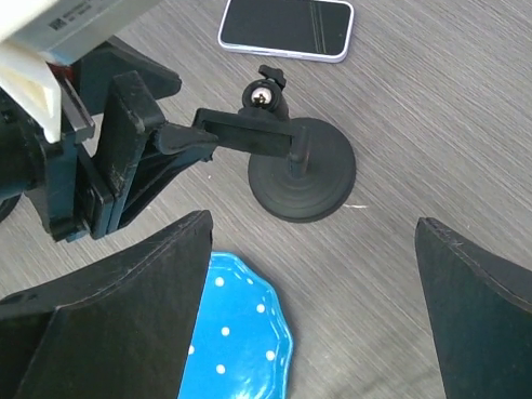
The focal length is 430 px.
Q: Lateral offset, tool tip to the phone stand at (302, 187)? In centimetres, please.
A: 1.6 centimetres left
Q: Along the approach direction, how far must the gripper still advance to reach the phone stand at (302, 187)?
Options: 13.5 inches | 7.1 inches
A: 7.1 inches
